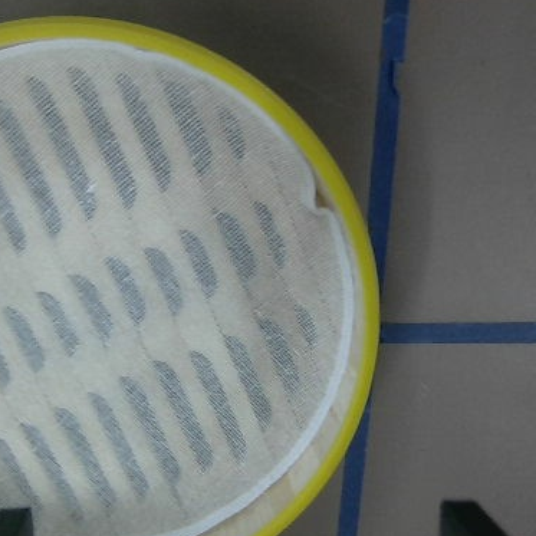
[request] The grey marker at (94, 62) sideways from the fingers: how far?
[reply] I don't see a grey marker.
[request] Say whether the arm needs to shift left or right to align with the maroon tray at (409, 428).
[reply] The camera can't see the maroon tray from here.
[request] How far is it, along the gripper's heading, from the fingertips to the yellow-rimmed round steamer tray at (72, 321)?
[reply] 12.5 cm
